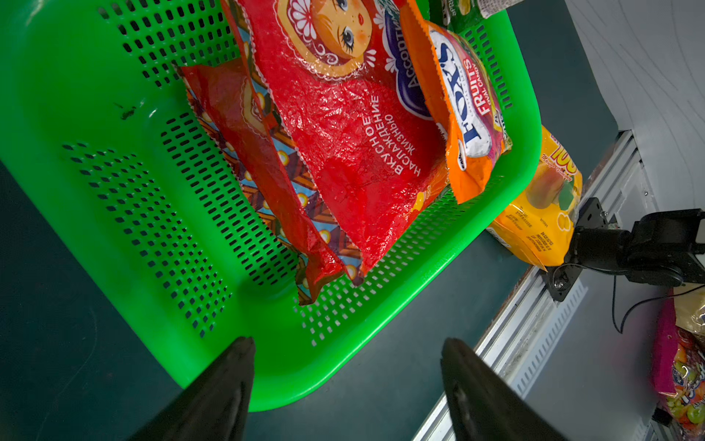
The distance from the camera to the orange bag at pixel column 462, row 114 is 193 millimetres.
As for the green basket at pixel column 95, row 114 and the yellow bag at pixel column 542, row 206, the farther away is the yellow bag.
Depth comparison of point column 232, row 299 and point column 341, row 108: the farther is point column 232, row 299.
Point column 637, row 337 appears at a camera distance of 525 millimetres.
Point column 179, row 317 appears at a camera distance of 143 millimetres.
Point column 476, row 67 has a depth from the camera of 213 millimetres.
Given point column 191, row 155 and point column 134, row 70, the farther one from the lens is point column 191, row 155.
